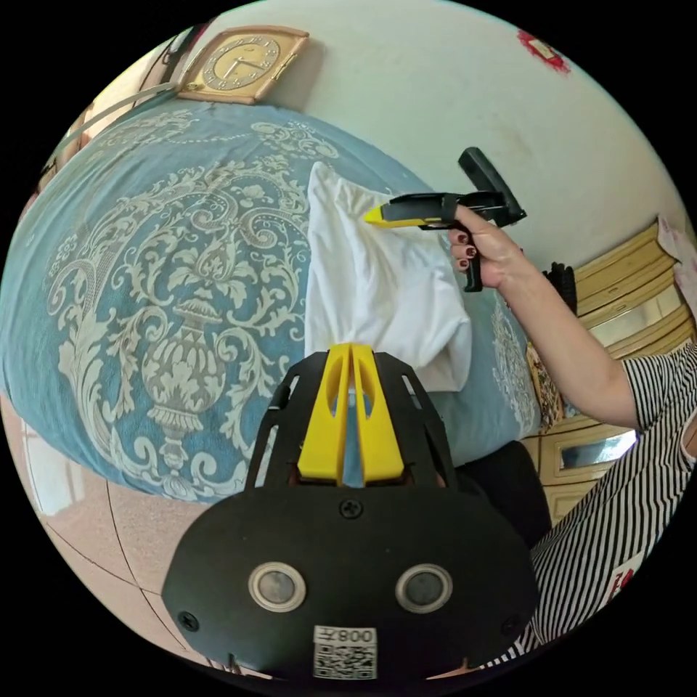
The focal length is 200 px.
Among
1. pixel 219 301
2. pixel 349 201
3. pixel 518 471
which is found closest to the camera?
pixel 219 301

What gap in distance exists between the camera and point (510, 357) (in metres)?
0.481

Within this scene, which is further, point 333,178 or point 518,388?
point 518,388

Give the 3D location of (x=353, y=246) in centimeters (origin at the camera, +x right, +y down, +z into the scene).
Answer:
(0.3, -12.7, 21.9)

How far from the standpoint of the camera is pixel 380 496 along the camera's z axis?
0.049 m

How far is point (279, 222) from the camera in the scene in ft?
0.672

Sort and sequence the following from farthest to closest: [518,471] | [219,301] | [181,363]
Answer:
[518,471]
[219,301]
[181,363]

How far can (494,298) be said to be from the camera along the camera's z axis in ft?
1.845

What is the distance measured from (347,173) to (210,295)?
395mm

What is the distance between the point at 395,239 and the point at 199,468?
0.361 metres

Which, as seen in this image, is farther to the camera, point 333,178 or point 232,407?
point 333,178

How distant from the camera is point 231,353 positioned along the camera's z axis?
0.140 metres

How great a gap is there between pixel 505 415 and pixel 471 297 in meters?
0.285

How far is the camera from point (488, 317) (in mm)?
462

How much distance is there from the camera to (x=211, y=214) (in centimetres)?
15.9

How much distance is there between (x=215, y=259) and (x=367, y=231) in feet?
0.649

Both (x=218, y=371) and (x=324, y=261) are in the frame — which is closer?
(x=218, y=371)

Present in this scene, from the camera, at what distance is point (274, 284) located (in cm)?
17.8

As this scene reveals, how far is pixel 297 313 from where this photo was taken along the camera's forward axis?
18.2 centimetres

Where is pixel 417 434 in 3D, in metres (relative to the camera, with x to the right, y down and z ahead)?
(0.025, 0.030, 0.071)

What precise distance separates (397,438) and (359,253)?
20.6 centimetres

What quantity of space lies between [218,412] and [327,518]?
11.7 centimetres

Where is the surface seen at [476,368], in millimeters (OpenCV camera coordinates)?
(233, 24, 335)
